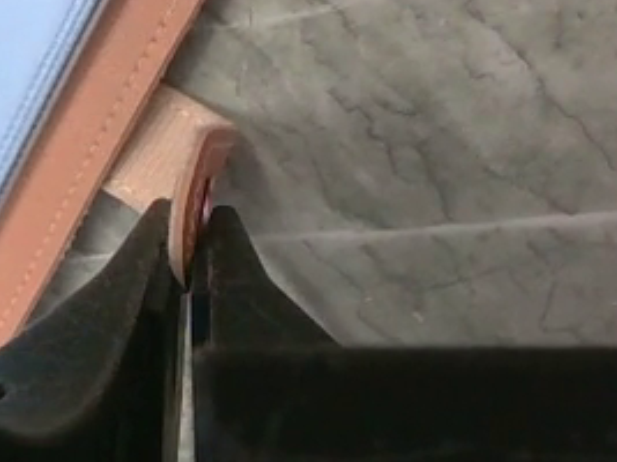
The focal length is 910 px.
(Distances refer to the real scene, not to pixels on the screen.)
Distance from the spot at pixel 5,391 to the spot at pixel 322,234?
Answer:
Approximately 0.093 meters.
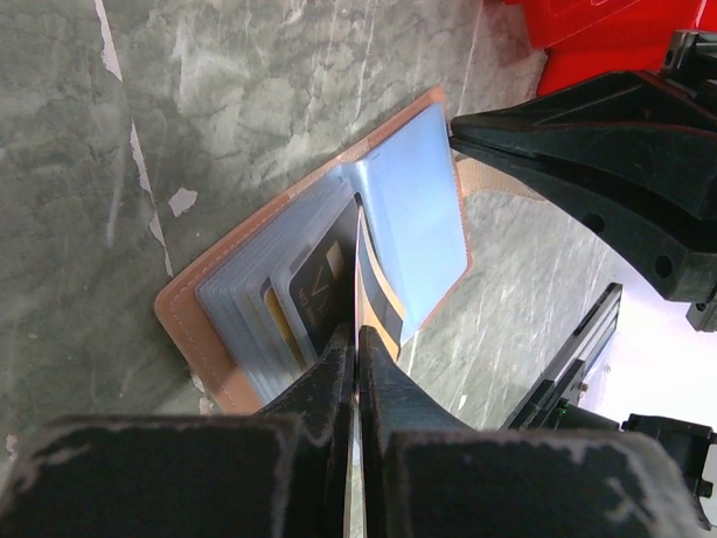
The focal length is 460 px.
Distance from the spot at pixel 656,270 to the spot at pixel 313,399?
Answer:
Approximately 0.132 meters.
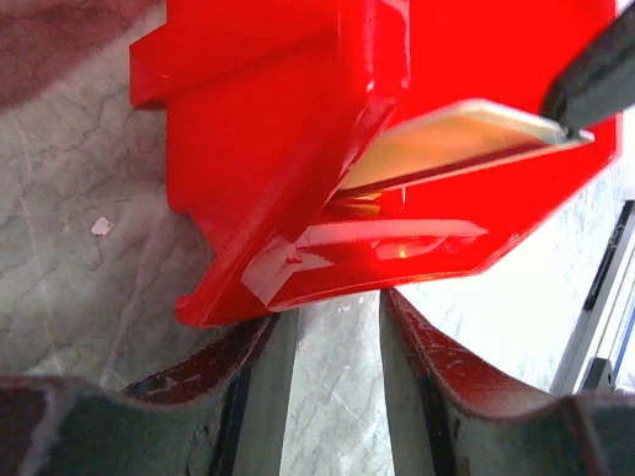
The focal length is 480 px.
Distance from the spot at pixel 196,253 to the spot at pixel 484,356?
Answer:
Approximately 0.080 meters.
